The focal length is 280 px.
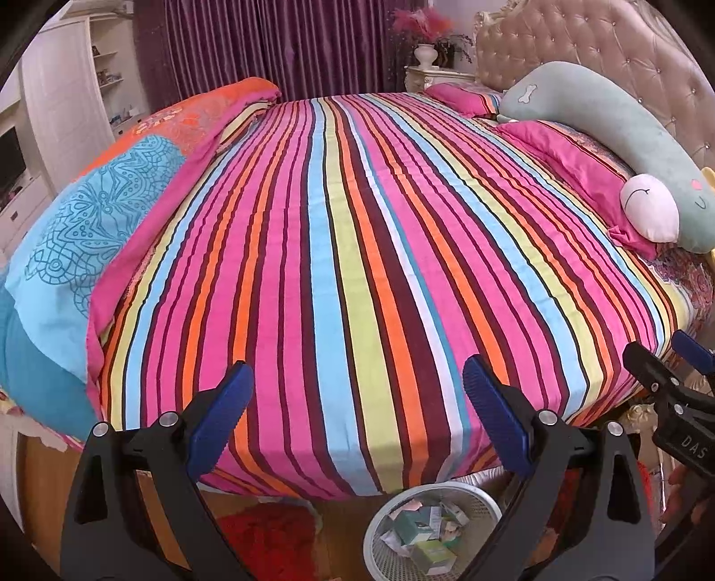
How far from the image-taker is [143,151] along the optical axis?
41.7cm

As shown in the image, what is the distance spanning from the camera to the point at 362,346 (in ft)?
0.908

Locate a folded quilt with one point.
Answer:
(89, 215)

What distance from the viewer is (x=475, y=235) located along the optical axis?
377 millimetres

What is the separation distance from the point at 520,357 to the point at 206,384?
33.9 centimetres

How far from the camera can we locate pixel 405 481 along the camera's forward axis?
0.291 m

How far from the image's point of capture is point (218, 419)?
76 millimetres

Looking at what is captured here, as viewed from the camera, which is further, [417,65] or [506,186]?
[417,65]

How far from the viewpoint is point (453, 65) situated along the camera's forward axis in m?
1.604

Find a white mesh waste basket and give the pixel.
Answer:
(481, 500)

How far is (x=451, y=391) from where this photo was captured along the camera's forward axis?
24.2 cm

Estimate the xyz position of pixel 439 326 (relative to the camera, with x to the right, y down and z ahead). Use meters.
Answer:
(0.089, 0.039, 0.285)

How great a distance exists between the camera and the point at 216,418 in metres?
0.075

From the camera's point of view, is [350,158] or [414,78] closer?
[350,158]

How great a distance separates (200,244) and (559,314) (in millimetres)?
545

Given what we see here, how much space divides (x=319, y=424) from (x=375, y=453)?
0.196 ft

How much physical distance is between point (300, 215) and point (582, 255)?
48.4cm

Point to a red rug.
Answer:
(268, 536)

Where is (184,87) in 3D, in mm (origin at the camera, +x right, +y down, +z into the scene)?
(-1758, -2067, 1808)

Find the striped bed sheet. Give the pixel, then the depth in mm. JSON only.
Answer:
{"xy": [357, 246], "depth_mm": 376}

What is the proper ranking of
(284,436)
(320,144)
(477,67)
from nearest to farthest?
1. (284,436)
2. (320,144)
3. (477,67)
